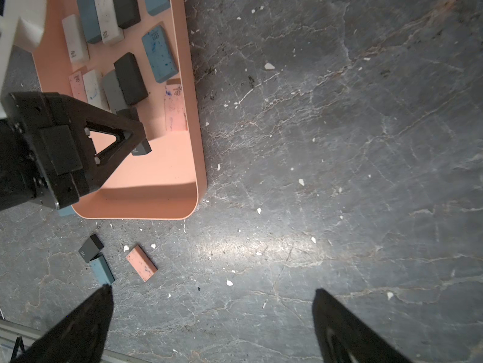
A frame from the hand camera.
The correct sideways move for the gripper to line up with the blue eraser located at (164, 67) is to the left.
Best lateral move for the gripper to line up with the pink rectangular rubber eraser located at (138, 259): left.
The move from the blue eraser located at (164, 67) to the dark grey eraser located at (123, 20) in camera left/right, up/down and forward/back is 45mm to the left, 50mm up and 5mm forward.
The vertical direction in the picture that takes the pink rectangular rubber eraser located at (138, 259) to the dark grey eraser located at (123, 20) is up.
